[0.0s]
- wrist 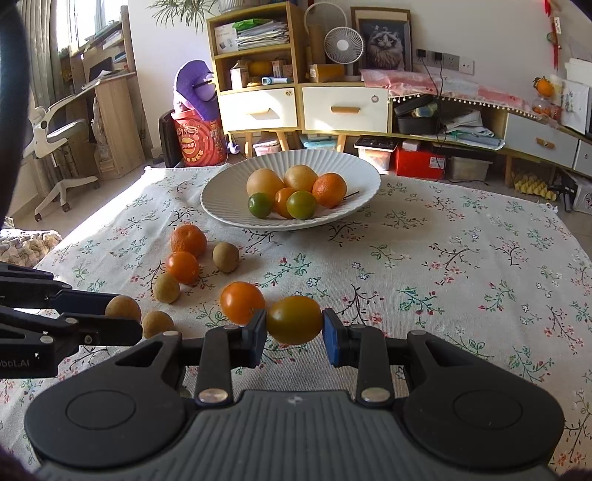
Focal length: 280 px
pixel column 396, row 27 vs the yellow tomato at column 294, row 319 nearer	the yellow tomato at column 294, row 319
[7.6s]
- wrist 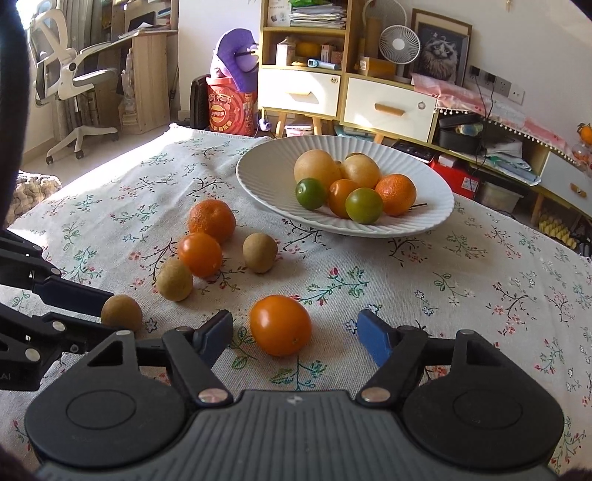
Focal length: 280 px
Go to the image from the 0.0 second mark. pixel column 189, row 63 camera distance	1.053 m
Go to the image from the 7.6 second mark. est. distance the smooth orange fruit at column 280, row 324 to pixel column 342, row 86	1.075 m
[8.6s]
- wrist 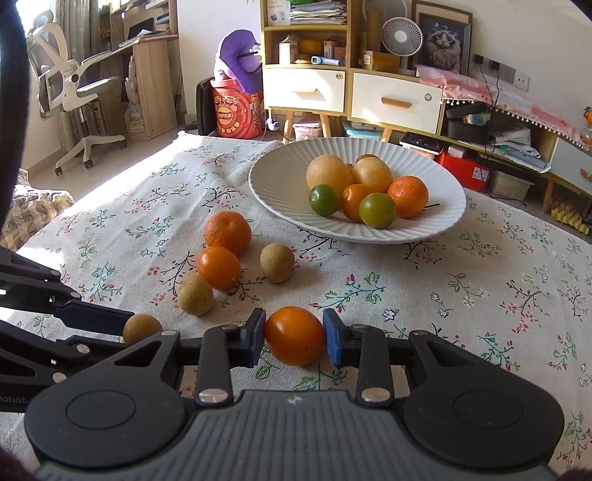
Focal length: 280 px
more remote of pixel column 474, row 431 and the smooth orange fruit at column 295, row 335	the smooth orange fruit at column 295, row 335
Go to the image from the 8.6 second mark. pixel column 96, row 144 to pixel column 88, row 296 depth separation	1.327 m
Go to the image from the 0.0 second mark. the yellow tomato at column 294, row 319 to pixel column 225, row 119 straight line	1.255 m
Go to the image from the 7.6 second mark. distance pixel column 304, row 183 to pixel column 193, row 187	0.120 m
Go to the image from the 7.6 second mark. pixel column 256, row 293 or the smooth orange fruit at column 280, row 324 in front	the smooth orange fruit at column 280, row 324
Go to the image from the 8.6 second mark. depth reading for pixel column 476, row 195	0.297 m
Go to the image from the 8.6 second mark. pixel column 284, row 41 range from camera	0.924 m
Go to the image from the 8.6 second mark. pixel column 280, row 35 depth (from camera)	0.947 m
